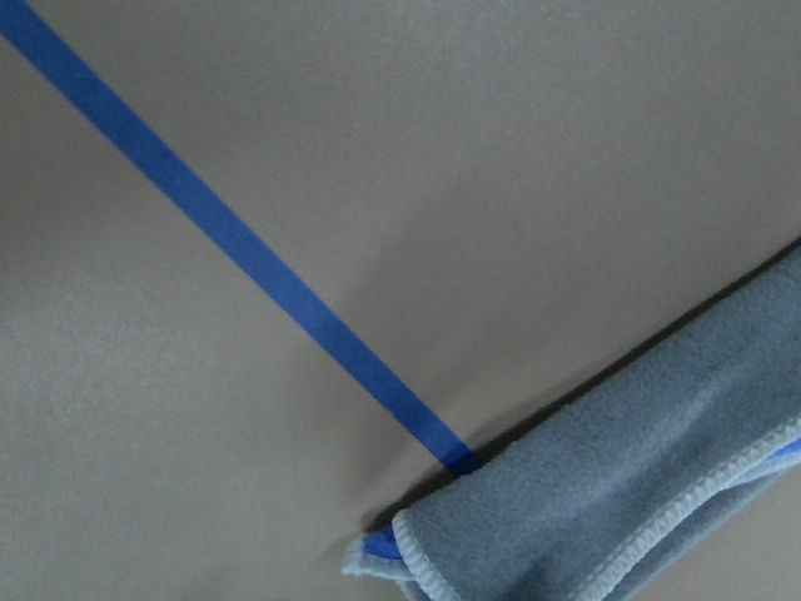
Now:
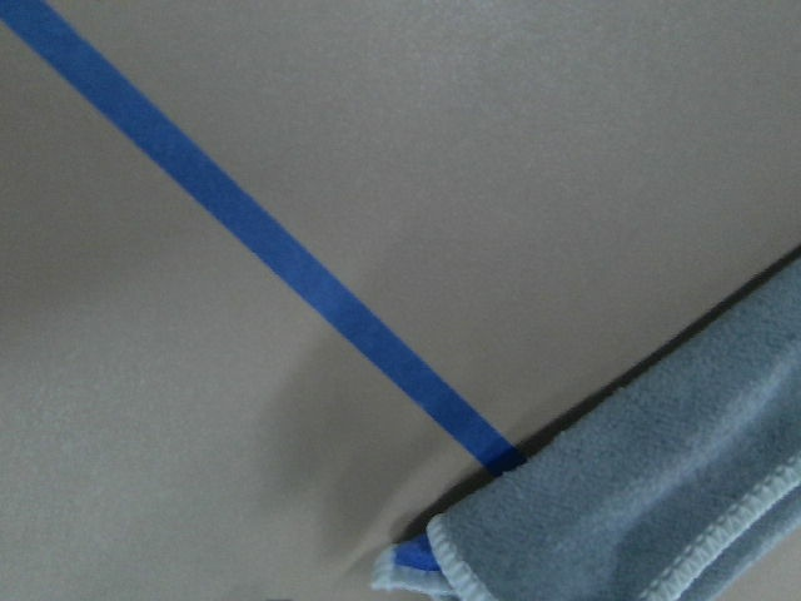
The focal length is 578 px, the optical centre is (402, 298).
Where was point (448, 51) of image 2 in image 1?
[426, 104]
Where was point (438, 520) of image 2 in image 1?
[402, 515]
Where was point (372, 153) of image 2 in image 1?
[355, 190]
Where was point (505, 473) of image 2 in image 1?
[461, 477]
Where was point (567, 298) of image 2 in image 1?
[524, 322]
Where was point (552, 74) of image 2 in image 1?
[517, 127]
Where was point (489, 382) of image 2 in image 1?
[452, 394]
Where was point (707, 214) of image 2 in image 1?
[651, 253]
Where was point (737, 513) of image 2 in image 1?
[663, 517]
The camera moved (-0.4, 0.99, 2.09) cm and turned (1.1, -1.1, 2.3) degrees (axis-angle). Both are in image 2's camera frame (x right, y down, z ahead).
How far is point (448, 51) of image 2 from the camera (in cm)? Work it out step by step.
Match in image 1: (426, 104)
Lens distortion: small
Without the rotation = (426, 104) rotated by (-1.1, 1.1, -2.3) degrees = (429, 115)
Parallax in y = 115 − 51 = 64 px
Pixels from centre = 115 − 298 = -183 px
Depth = (focal length × move down − pixels from centre × move ahead) / parallax = (578 × 0.99 − (-183) × 2.09) / 64 = (572.22 − (-382.47)) / 64 = 954.69 / 64 = 14.9 cm
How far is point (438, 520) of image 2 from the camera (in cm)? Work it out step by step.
Match in image 1: (402, 515)
Lens distortion: small
Without the rotation = (402, 515) rotated by (-1.1, 1.1, -2.3) degrees = (422, 527)
Parallax in x = 422 − 438 = -16 px
Pixels from centre = 422 − 402 = 20 px
Depth = (focal length × move right − pixels from centre × move ahead) / parallax = (578 × (-0.4) − 20 × 2.09) / (-16) = (-231.2 − 41.8) / (-16) = -273 / (-16) = 17.1 cm
